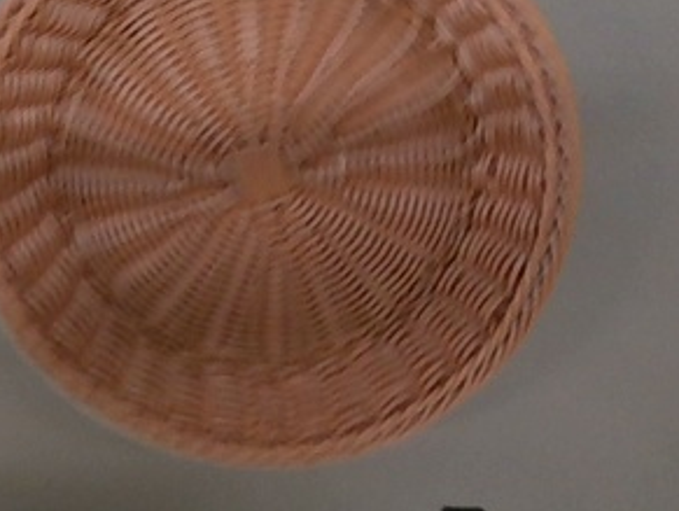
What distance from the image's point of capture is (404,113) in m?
0.458

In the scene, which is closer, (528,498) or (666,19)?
(666,19)

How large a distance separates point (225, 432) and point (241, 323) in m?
0.059

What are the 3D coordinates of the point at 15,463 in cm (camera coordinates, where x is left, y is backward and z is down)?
(19.2, -52.1, 12.3)

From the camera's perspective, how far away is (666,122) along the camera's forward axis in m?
0.481

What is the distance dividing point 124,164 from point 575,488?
1.046ft

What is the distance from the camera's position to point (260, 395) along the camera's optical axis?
0.485 m

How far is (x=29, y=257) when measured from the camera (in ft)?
1.452

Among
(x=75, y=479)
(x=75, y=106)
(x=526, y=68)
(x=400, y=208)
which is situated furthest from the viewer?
(x=75, y=479)

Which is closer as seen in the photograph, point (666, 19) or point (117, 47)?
point (117, 47)

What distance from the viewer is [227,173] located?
0.462 metres

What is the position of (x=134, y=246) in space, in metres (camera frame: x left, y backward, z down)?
(0.109, -0.470, -0.005)

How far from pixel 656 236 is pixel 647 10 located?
4.68 inches

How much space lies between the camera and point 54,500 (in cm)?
53.0

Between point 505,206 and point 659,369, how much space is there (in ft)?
0.481

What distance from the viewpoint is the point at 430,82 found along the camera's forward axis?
1.490 ft

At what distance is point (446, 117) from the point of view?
0.460m

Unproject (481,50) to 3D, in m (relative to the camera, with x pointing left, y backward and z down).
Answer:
(-0.066, -0.430, -0.096)

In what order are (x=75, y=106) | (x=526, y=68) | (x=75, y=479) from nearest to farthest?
(x=526, y=68), (x=75, y=106), (x=75, y=479)

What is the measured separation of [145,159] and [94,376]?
114mm

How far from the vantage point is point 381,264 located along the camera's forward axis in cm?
48.3

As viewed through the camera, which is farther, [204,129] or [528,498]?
[528,498]

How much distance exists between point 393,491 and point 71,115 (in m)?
0.283
